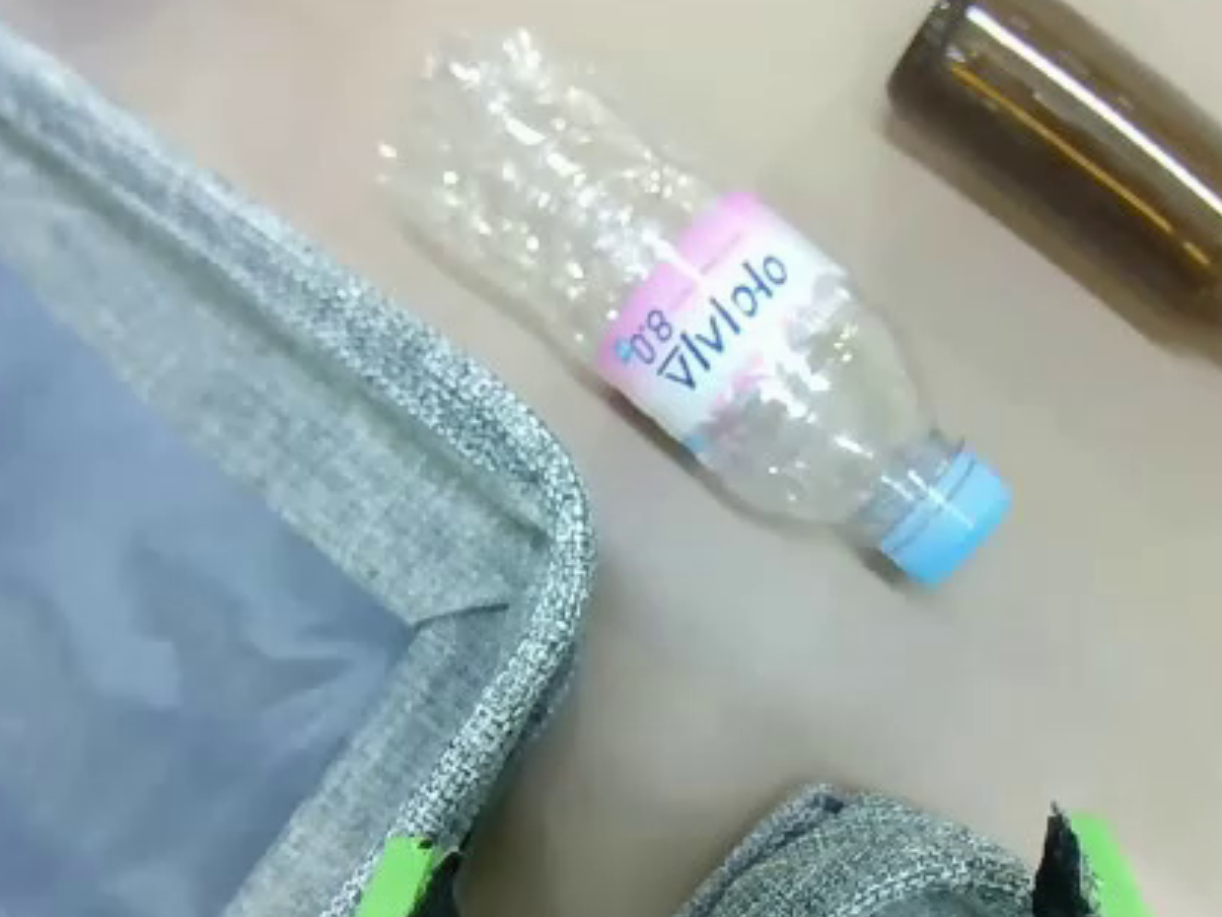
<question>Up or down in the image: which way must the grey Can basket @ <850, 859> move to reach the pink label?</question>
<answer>Up.</answer>
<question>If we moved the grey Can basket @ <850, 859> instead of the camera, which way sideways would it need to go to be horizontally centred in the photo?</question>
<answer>Left.</answer>
